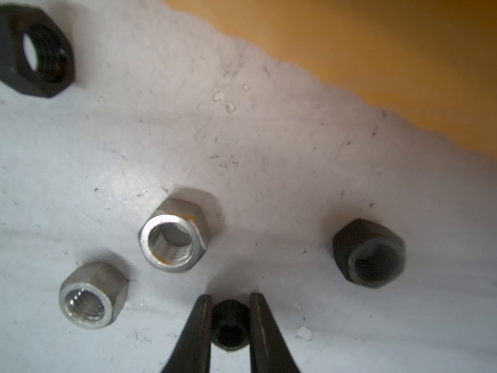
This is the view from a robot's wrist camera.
**Question:** The black nut @ (364, 245): nearer than 0.04 m to the end effector's fingertips? (yes/no)
**Answer:** No.

**Question:** lateral offset of the silver-grey nut @ (92, 294) from the gripper fingers in m? Roughly is fine.
**Answer:** About 0.06 m left, I think.

